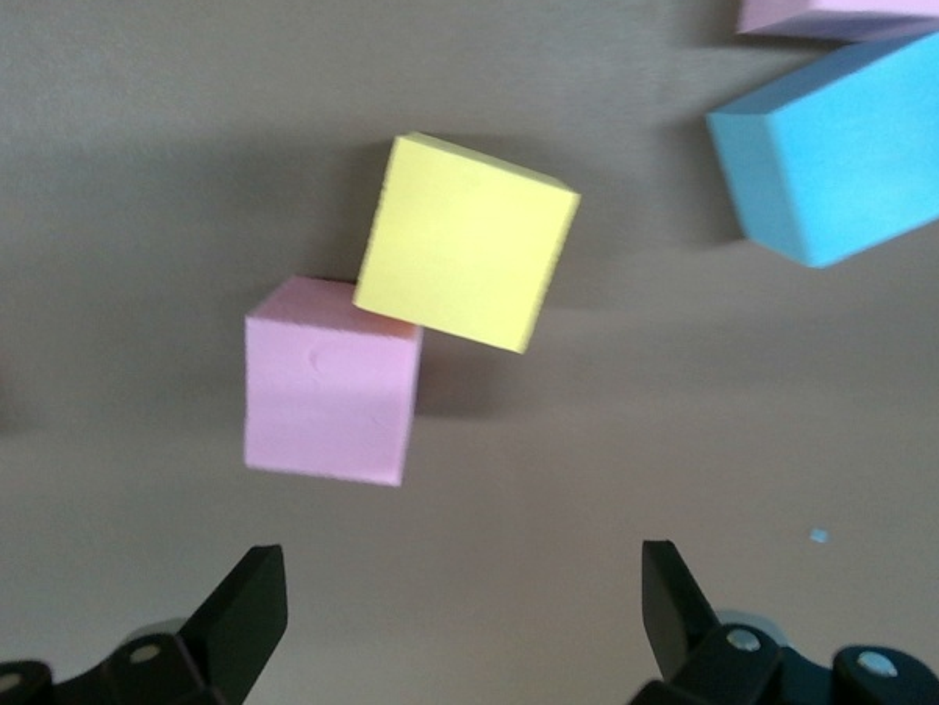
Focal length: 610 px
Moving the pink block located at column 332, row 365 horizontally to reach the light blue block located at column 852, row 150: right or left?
right

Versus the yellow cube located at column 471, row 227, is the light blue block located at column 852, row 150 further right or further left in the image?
right

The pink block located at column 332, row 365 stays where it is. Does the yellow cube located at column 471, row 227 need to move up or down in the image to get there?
down

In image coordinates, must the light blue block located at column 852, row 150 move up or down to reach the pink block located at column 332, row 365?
down

